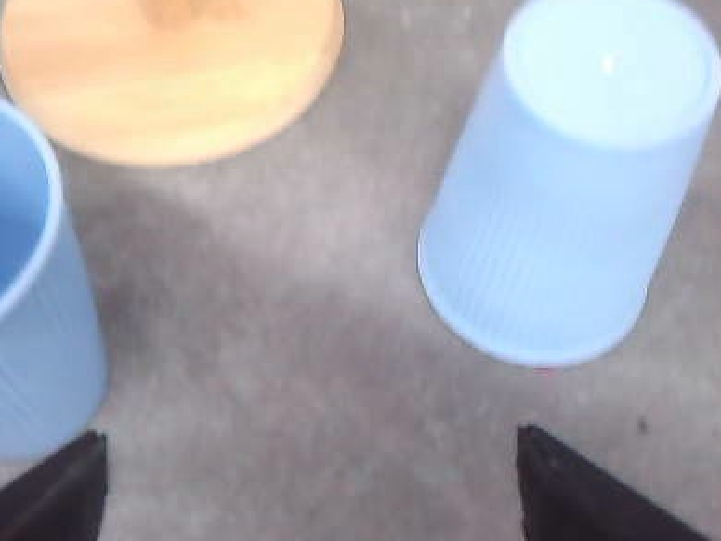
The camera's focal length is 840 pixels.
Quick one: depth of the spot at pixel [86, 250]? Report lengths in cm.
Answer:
31.7 cm
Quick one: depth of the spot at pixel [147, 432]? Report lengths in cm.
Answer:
28.3 cm
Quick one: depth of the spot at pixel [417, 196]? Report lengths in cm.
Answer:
33.3 cm
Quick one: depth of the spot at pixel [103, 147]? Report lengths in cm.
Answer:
32.8 cm
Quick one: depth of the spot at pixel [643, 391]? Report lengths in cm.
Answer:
29.7 cm
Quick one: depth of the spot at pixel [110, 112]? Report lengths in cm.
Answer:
33.4 cm
